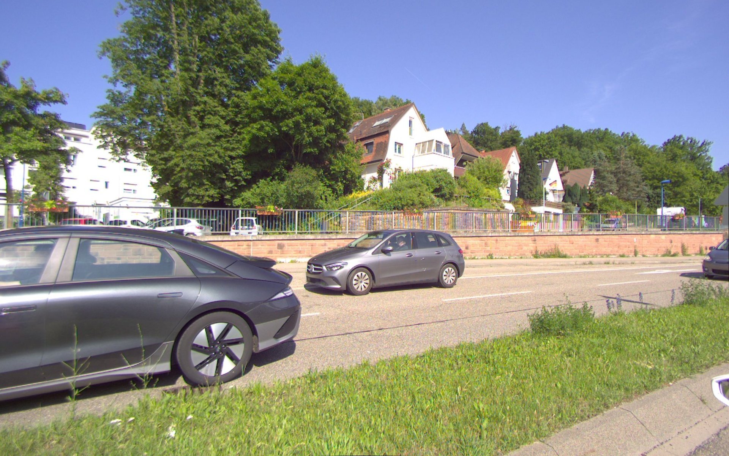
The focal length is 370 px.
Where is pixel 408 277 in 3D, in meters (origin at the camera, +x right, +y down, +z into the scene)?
(1.05, 1.15, 9.49)

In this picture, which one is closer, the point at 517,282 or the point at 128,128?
the point at 517,282

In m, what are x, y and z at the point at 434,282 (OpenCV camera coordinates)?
(1.88, 1.39, 10.46)

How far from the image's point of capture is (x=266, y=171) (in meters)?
34.6

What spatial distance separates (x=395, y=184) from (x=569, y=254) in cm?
1135

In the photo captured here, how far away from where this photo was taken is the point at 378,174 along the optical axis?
28.7 m

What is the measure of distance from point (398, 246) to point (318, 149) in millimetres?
22601

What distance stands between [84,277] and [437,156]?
34.7 meters

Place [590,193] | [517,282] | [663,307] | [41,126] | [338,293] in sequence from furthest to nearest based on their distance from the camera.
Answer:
[590,193] > [41,126] > [517,282] > [338,293] > [663,307]

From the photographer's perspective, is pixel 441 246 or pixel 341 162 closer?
pixel 441 246

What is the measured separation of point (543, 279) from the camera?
11.5 metres

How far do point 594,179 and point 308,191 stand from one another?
65.7m

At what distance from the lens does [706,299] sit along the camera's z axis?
7186mm

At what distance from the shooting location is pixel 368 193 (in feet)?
93.9

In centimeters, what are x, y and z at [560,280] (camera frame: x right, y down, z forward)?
(582, 144, 1125)

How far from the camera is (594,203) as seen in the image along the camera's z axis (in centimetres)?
6039

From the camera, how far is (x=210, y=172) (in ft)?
91.0

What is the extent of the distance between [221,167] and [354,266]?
24.3 m

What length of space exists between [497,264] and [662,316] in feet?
33.2

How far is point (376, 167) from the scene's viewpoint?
93.4 ft

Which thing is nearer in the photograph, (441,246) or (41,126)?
(441,246)

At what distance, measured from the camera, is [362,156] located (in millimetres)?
32129

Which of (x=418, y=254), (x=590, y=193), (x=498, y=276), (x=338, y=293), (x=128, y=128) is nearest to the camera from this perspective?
(x=338, y=293)
